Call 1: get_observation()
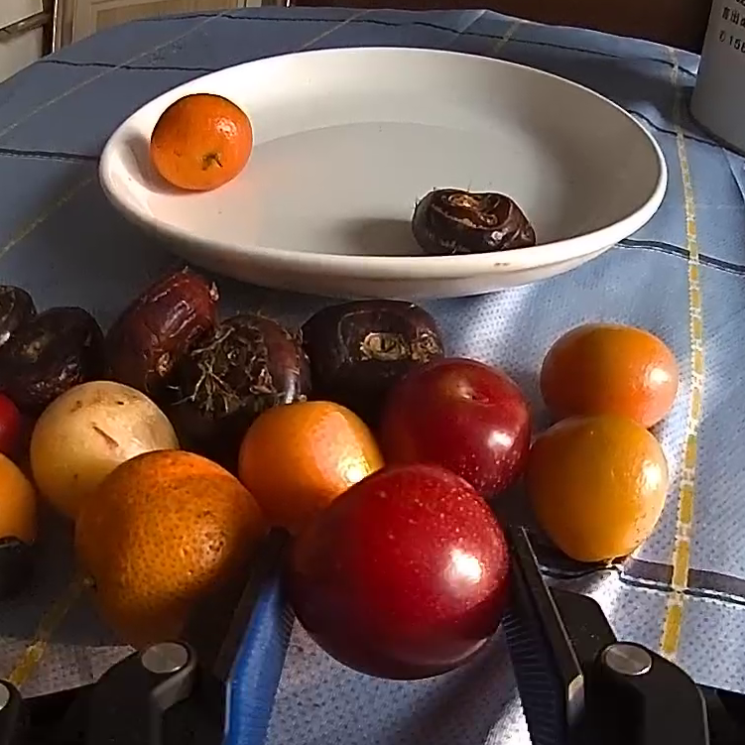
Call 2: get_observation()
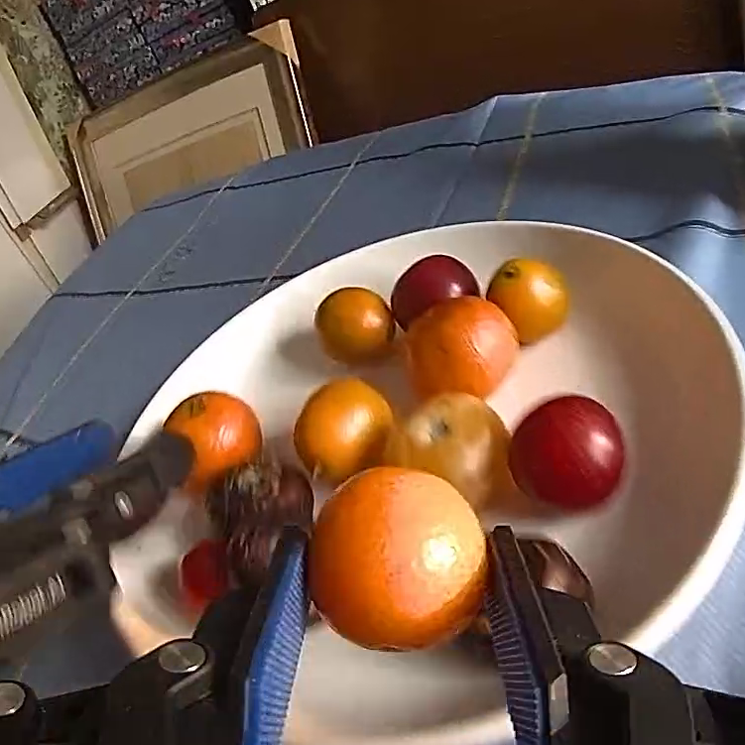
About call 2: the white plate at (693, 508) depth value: 17 cm.
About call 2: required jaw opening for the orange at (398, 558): 3 cm.
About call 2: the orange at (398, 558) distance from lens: 10 cm.
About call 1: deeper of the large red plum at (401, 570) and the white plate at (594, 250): The white plate.
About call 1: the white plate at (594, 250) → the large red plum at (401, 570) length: 13 cm.
